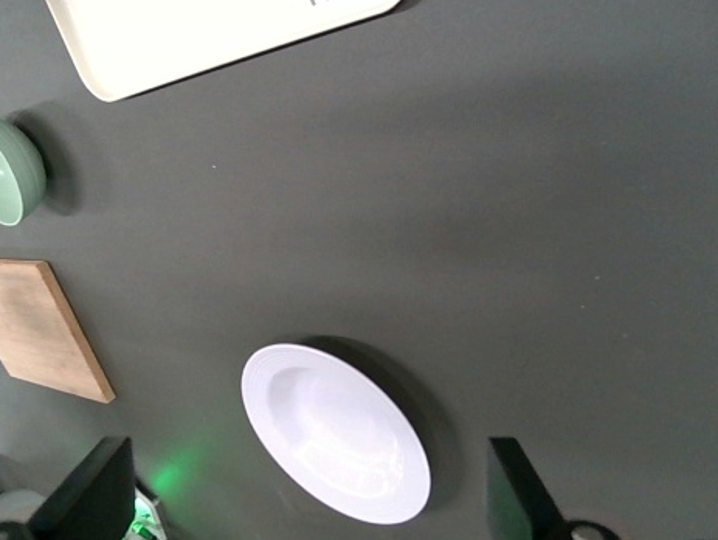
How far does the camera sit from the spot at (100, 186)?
Roughly 66.1 cm
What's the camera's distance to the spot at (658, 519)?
Roughly 47.1 cm
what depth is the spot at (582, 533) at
Roughly 10.9 cm
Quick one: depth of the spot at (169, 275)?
Roughly 67.2 cm
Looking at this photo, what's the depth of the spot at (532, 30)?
Roughly 34.4 cm
